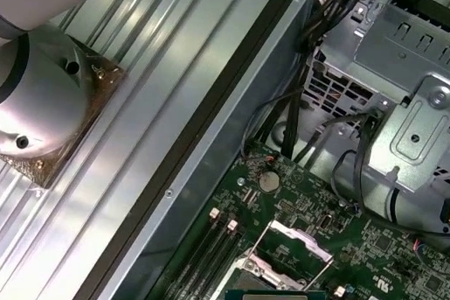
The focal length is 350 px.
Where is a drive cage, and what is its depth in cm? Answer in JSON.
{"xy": [426, 121], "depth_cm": 25.5}
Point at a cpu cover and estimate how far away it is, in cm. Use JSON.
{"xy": [291, 252], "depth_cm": 33.4}
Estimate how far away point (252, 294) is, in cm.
15.2
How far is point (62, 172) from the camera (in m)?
0.383
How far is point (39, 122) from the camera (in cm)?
33.6
